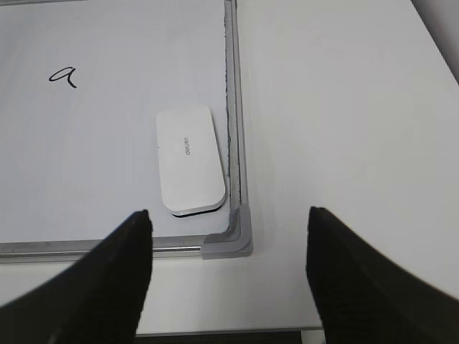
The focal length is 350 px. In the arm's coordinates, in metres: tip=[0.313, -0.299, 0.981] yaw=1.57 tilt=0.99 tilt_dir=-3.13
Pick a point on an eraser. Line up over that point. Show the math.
Eraser: at (190, 158)
Where the gripper would land: (230, 320)
Gap right in the image ≈ -0.039 m
Gap up in the image ≈ 0.156 m
Image right, in the arm's axes = (cos(yaw), sin(yaw)) = (cos(1.57), sin(1.57)) = (0.001, 1.000)
Image up, in the arm's axes = (-sin(yaw), cos(yaw)) = (-1.000, 0.001)
Move = gap right * image right + gap up * image up = -0.039 * (0.001, 1.000) + 0.156 * (-1.000, 0.001) = (-0.156, -0.039) m
Goal = tip + move = (0.313, -0.299) + (-0.156, -0.039) = (0.157, -0.338) m
Length of the move = sqrt((-0.156)^2 + (-0.039)^2) = 0.161 m
Lined up before moving (within 0.02 m)? 0.161 >= 0.02, so no
